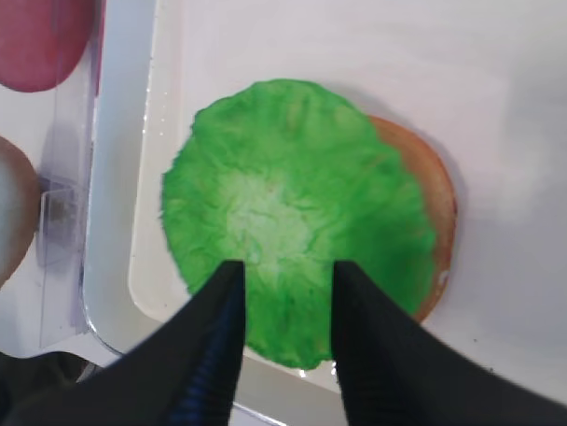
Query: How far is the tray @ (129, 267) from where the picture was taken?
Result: About 26.1 centimeters.
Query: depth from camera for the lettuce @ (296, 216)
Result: About 19.2 centimeters.
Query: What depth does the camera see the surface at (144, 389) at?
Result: About 6.5 centimeters.
